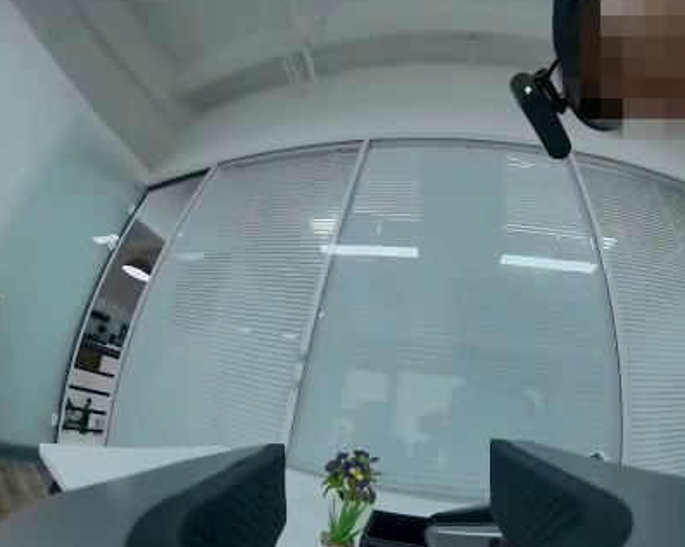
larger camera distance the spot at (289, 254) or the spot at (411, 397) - the spot at (289, 254)
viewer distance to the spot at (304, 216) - 1.258 metres
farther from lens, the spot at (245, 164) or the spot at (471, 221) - the spot at (245, 164)
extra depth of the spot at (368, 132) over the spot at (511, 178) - 0.432 metres
